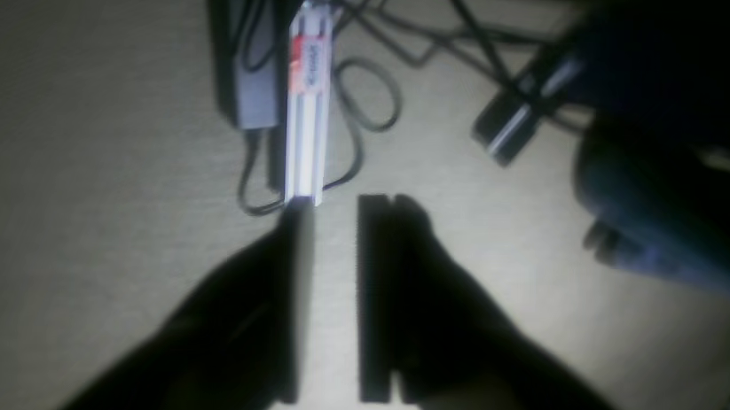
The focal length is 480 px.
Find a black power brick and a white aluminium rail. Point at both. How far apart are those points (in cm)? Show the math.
Black power brick: at (247, 43), depth ≈ 62.8 cm
White aluminium rail: at (309, 119), depth ≈ 70.3 cm
Difference in the image plane ≈ 10.8 cm
Depth difference = 70.3 - 62.8 = 7.5 cm
Straight-line distance = √(difference in the image plane² + depth difference²) = √(10.8² + 7.5²) = 13.1 cm
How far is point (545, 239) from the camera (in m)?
1.074
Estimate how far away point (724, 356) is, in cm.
172.7
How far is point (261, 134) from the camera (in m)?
0.725
